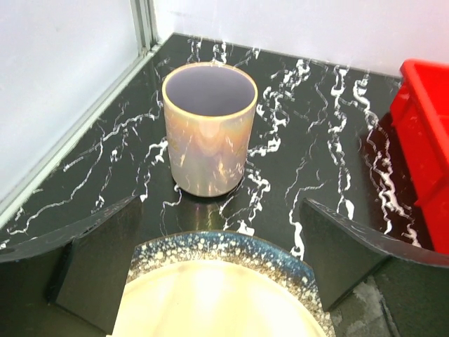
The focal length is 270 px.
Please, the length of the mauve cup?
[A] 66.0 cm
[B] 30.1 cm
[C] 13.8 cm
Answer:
C
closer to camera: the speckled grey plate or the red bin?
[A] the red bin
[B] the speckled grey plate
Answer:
B
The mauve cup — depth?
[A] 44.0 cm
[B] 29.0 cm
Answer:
B
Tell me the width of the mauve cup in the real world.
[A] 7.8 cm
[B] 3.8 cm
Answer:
A
